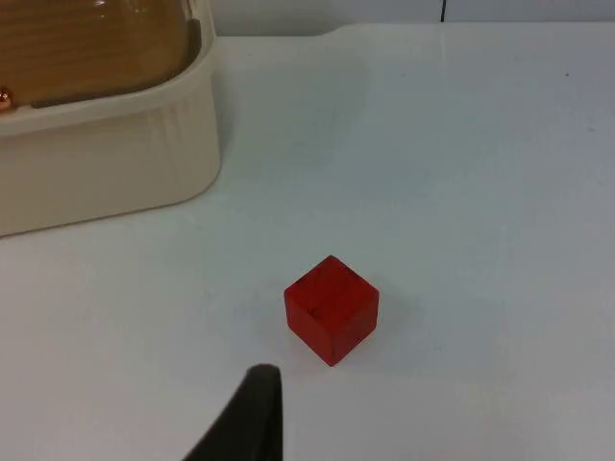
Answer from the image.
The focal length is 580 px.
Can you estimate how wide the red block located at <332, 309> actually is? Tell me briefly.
The true width of the red block located at <332, 309> is 6.6 centimetres.
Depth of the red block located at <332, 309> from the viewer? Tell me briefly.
The estimated depth of the red block located at <332, 309> from the camera is 39.9 centimetres.
